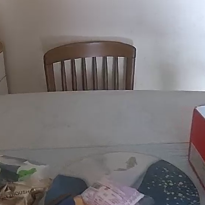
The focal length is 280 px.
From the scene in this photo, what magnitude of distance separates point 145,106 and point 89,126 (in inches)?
6.68

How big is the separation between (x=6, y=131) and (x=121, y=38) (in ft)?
3.051

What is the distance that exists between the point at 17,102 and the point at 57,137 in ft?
0.822

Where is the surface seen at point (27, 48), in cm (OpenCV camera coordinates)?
(-40.7, -28.9, 142.5)

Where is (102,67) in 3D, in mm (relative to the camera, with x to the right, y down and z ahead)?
(-6, -178, 1421)

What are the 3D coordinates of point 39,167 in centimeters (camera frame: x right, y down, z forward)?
(-10.5, 10.1, 43.4)

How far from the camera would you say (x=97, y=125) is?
62.9cm

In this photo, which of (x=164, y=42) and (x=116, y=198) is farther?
(x=164, y=42)

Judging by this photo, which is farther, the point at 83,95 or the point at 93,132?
the point at 83,95

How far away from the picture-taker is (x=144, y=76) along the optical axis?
1483 mm

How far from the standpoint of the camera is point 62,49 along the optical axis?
4.287ft

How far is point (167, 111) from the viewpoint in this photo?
0.684 m

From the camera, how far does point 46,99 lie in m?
0.780

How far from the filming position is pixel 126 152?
525 mm

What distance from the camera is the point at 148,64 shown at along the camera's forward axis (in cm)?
145.7

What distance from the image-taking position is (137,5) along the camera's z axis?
4.374ft

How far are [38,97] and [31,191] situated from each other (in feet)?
1.532

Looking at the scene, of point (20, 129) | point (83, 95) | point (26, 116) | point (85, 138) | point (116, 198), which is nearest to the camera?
point (116, 198)

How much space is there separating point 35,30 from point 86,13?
0.911 feet

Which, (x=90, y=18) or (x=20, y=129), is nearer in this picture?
(x=20, y=129)

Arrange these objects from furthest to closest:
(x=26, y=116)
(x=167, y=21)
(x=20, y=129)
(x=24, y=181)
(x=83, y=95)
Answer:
(x=167, y=21) → (x=83, y=95) → (x=26, y=116) → (x=20, y=129) → (x=24, y=181)

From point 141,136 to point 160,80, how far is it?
958mm

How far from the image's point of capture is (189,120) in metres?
0.640
